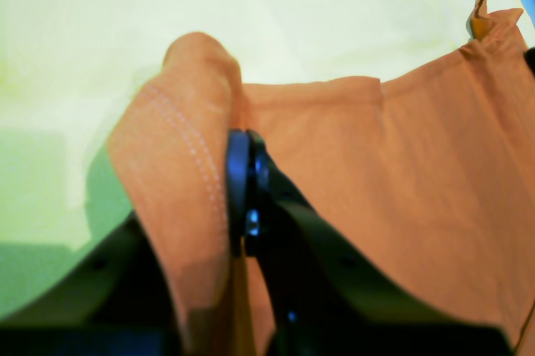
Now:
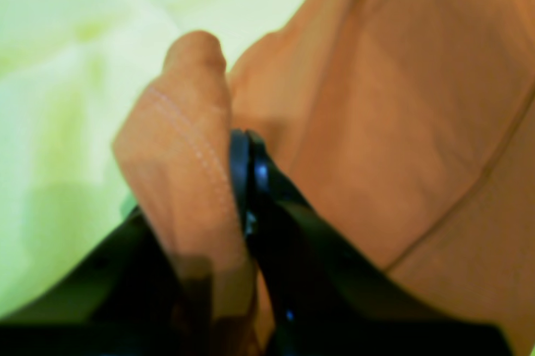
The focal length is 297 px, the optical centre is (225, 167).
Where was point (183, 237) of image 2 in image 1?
moved
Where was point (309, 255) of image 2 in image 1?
on the gripper
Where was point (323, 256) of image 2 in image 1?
on the gripper
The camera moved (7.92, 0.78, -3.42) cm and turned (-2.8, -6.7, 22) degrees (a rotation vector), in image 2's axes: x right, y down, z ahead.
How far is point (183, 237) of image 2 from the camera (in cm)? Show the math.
Same point in image 1: it moved, so can't triangulate
Depth: about 8.4 cm
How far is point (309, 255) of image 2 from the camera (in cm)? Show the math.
Same point in image 1: it moves with the camera, so can't triangulate
Depth: about 6.9 cm
